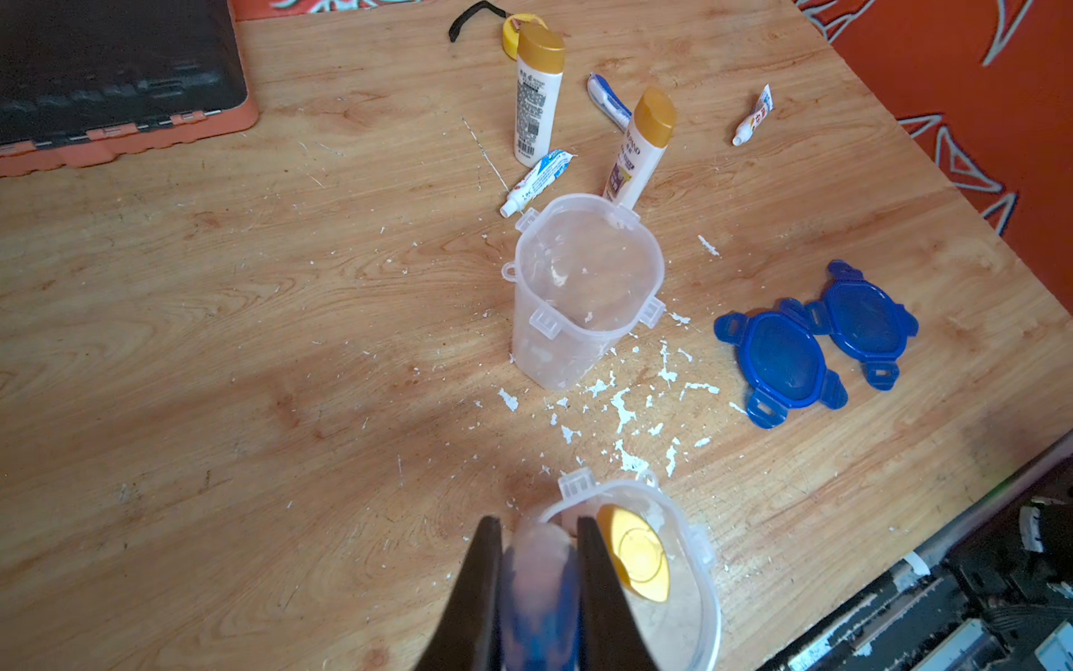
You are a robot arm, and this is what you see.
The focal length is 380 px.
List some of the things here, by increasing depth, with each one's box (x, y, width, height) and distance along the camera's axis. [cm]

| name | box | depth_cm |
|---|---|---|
| white bottle | [603, 87, 73, 122] | 28.9 |
| white bottle | [514, 22, 51, 145] | 29.9 |
| blue plastic lid | [714, 299, 134, 130] | 34.7 |
| blue plastic lid | [807, 261, 112, 130] | 37.1 |
| toothpaste tube | [500, 150, 75, 68] | 38.0 |
| toothpaste tube | [587, 73, 45, 58] | 43.6 |
| yellow tape roll | [502, 13, 46, 47] | 44.4 |
| toothpaste tube | [733, 85, 40, 62] | 46.1 |

